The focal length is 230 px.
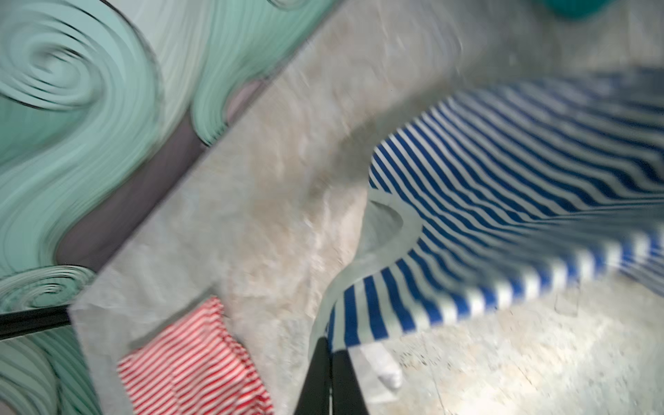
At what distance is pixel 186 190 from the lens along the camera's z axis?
415 millimetres

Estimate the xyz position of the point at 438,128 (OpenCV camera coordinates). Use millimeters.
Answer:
(125, -87, 264)

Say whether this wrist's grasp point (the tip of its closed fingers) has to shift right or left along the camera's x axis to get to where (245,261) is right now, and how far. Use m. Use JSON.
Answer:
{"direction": "left", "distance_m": 0.127}

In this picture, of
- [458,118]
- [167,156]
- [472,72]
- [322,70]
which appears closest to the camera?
[458,118]

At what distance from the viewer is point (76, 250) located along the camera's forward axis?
41.7cm

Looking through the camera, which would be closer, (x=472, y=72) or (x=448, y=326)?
(x=448, y=326)

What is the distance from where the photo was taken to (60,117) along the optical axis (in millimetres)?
283

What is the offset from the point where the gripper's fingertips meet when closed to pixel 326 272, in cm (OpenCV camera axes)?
(-0.1, 2.8, 22.5)

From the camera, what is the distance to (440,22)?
321mm

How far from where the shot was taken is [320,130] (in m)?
0.353

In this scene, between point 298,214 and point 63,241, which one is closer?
point 298,214

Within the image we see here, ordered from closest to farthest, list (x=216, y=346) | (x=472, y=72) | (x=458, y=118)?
1. (x=458, y=118)
2. (x=472, y=72)
3. (x=216, y=346)

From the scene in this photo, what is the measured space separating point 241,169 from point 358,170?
0.644 feet

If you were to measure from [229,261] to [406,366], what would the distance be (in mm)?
283

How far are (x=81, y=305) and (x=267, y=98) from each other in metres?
0.523

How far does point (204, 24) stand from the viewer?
1.026 feet

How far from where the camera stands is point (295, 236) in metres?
0.341

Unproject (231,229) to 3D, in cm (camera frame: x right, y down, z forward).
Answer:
(-15.6, 2.8, 37.6)

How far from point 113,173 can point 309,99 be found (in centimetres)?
32.8

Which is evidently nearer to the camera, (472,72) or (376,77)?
(472,72)

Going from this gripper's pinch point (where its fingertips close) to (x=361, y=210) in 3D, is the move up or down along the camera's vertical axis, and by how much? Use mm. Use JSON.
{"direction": "up", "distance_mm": 51}

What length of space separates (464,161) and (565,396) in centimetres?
24.2

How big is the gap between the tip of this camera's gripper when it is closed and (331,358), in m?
0.017

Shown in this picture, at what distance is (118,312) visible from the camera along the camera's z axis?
0.424 m

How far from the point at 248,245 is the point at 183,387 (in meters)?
0.208

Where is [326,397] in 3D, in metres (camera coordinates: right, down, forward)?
(-0.001, 0.047, 0.064)

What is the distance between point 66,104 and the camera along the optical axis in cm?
27.9
